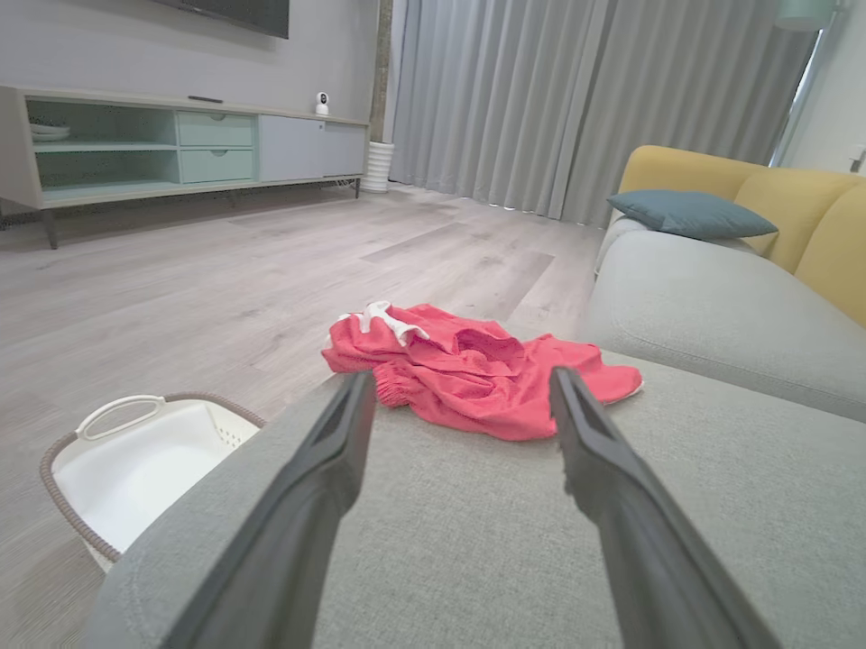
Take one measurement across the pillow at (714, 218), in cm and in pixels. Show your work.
Real size ≈ 65.5 cm
Edges: (608, 199), (777, 230)
Apparent size = √((777 − 608)² + (230 − 199)²) = 172 px
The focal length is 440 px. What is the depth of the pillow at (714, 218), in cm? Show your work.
Distance from the camera = focal length × real size / apparent size = 440 × 65.5 / 172 = 167.6 cm
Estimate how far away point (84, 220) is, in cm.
177.3
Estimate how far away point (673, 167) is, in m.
2.625
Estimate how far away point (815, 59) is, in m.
2.777
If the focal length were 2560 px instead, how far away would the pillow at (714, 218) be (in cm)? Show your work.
Distance from the camera = focal length × real size / apparent size = 2560 × 65.5 / 172 = 974.9 cm
